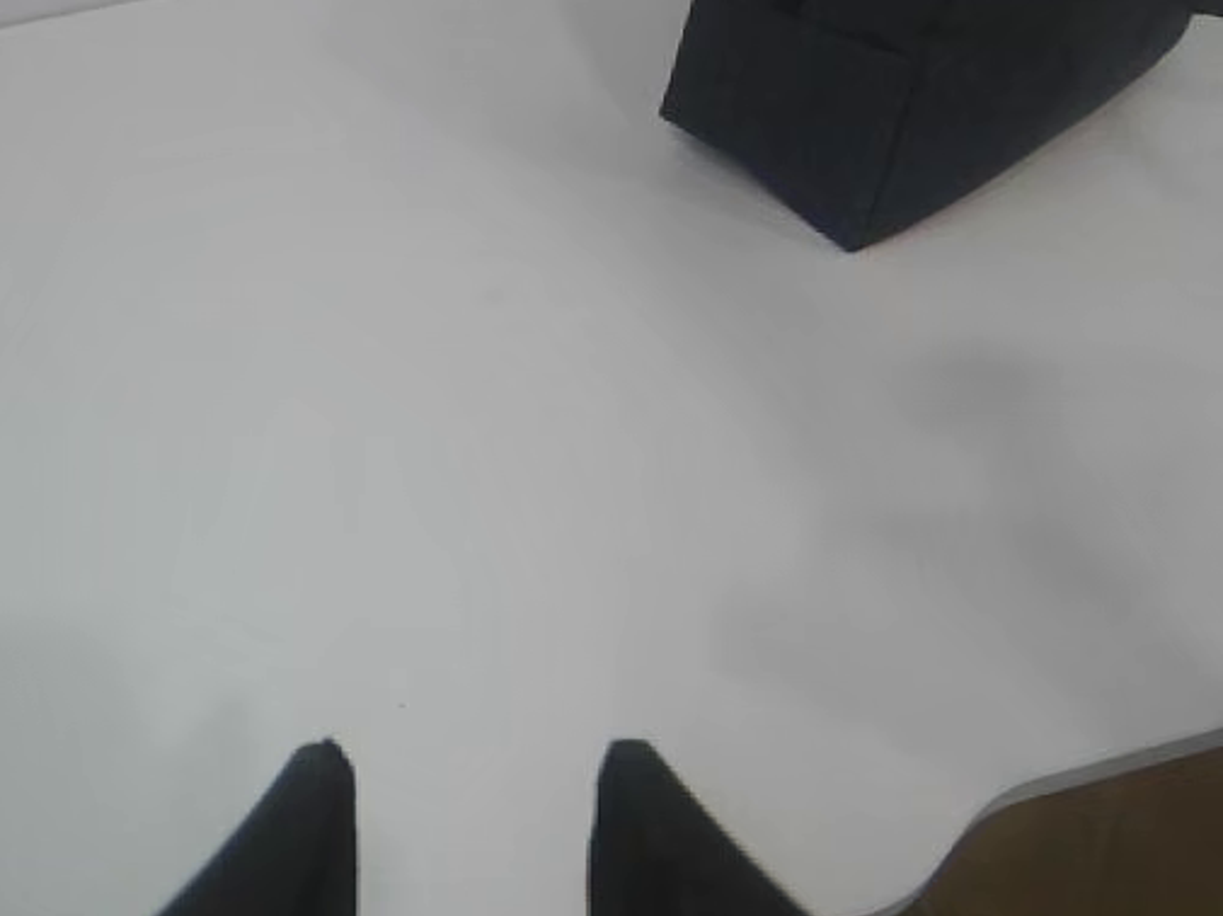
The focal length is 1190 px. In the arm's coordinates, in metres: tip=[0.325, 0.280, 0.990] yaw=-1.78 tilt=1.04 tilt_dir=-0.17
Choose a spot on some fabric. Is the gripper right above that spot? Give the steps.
Fabric: at (875, 93)
Where the gripper would land: below the picture
Error right in the picture ≈ 0.130 m
Error up in the picture ≈ 0.320 m
Picture right, in the arm's axes = (cos(yaw), sin(yaw)) = (cos(-1.78), sin(-1.78)) = (-0.208, -0.978)
Picture up, in the arm's axes = (-sin(yaw), cos(yaw)) = (0.978, -0.208)
Move = error right · picture right + error up · picture up = 0.130 · (-0.208, -0.978) + 0.320 · (0.978, -0.208) = (0.286, -0.194) m
Target = tip + move = (0.325, 0.280) + (0.286, -0.194) = (0.611, 0.086) m
Distance to move = √(0.286² + (-0.194)²) = 0.346 m
Lined up (within 0.02 m)? 0.346 ≥ 0.02, so no
